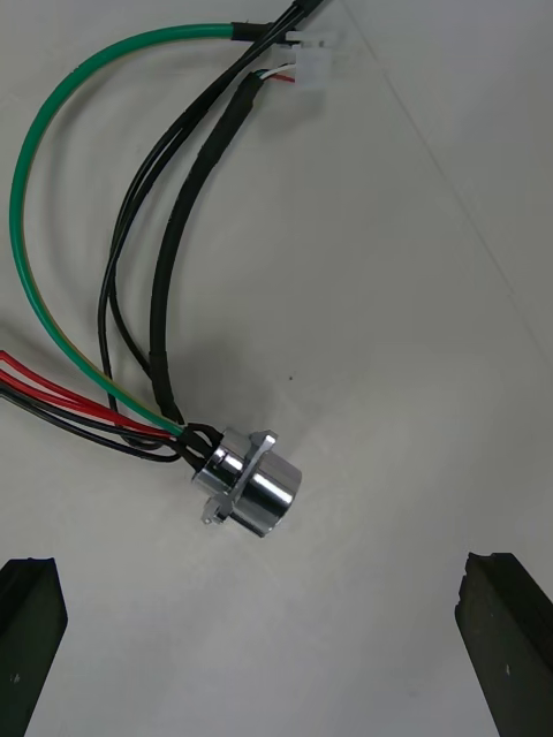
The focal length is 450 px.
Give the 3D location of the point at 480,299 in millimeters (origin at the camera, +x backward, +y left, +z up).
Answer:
(-171, -79, 25)

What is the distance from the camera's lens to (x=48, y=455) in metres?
0.148

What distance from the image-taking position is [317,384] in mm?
165

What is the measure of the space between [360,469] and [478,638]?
0.092 m

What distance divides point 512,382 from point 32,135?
191mm

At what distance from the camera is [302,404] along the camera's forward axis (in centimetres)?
16.7

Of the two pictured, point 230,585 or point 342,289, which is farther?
point 230,585

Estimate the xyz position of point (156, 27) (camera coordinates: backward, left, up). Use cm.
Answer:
(-11.4, 3.0, 8.7)

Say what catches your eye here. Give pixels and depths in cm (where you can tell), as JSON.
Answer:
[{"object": "socket", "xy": [250, 480], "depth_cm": 13.0}, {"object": "wires", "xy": [23, 161]}]

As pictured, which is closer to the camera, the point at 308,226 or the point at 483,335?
the point at 308,226

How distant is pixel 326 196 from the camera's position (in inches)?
5.57

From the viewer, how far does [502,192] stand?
0.158 meters

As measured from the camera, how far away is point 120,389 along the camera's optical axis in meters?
0.130

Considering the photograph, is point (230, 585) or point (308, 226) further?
point (230, 585)

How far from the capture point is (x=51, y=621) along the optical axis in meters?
0.097

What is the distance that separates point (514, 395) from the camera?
0.194 metres

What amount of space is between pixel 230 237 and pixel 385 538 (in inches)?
5.90

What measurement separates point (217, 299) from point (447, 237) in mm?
84
